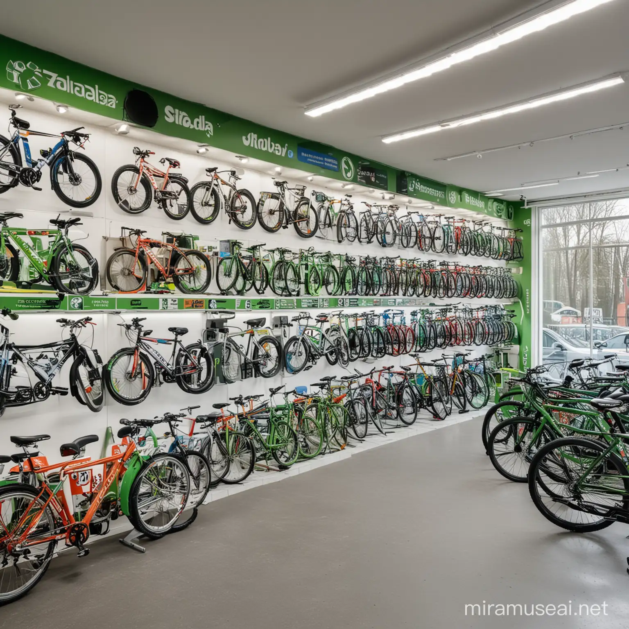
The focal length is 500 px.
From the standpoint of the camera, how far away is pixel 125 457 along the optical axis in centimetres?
414

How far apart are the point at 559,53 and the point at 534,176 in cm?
508

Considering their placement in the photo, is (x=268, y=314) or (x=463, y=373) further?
(x=463, y=373)

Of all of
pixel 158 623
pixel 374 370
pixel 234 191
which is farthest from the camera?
pixel 374 370

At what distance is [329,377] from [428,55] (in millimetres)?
4096

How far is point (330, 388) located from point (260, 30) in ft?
14.7

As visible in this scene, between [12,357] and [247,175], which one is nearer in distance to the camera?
[12,357]

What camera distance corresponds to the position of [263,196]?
21.7ft

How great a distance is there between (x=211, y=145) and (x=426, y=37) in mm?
2671

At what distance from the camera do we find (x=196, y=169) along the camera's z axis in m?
6.03

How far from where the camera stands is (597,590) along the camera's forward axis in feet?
11.0

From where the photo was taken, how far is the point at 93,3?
3701mm

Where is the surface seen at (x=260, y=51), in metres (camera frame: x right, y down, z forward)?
(-0.48, -2.32, 4.44)

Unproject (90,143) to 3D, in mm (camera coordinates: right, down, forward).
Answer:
(-2218, -1695, 4980)

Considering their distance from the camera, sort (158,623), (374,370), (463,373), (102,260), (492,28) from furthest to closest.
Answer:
(463,373) → (374,370) → (102,260) → (492,28) → (158,623)

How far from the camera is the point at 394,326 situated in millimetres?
8438

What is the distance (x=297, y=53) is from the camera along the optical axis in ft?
14.6

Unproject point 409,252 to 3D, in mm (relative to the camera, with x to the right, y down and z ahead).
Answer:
(1769, -1165, 9375)

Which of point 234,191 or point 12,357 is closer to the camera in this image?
point 12,357

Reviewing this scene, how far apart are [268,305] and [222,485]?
223cm

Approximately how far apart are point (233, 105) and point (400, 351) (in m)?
4.80

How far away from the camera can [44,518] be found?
142 inches

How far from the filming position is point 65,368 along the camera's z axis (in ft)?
15.3
